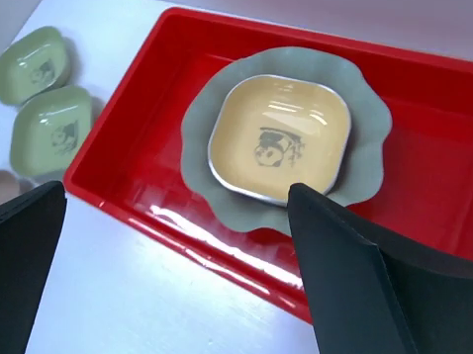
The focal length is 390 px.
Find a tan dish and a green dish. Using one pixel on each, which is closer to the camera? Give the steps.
Tan dish: at (281, 131), depth ≈ 45.5 cm
Green dish: at (33, 66), depth ≈ 70.3 cm
Compare the depths: 45.5 < 70.3
Answer: tan dish
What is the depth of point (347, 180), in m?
0.391
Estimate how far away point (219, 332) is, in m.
0.422
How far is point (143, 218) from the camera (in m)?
0.508
